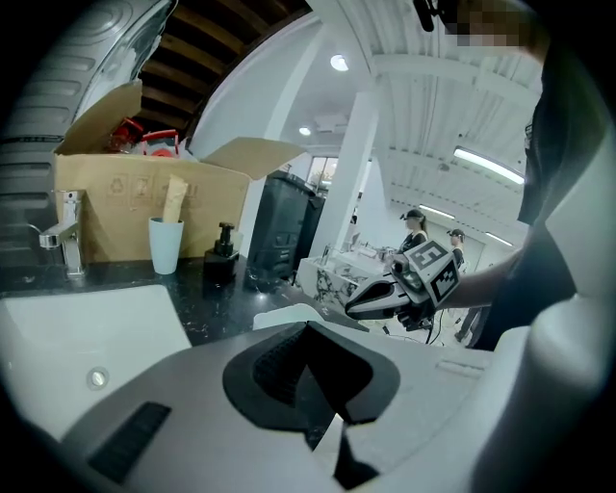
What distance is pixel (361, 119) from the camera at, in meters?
roughly 1.084 m

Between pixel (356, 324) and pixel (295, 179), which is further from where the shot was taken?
pixel (295, 179)

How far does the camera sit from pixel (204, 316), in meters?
roughly 0.204 m

